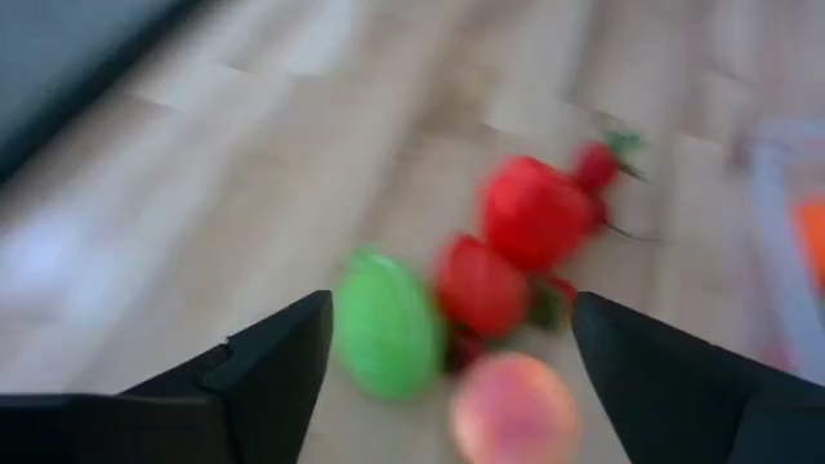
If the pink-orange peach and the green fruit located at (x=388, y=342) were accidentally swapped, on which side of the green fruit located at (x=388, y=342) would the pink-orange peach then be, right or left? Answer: Left
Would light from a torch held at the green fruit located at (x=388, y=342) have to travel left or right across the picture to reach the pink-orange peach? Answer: Right
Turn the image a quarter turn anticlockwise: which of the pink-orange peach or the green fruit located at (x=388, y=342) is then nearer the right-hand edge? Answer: The pink-orange peach
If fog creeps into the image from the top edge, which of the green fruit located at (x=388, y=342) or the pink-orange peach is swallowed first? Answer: The green fruit
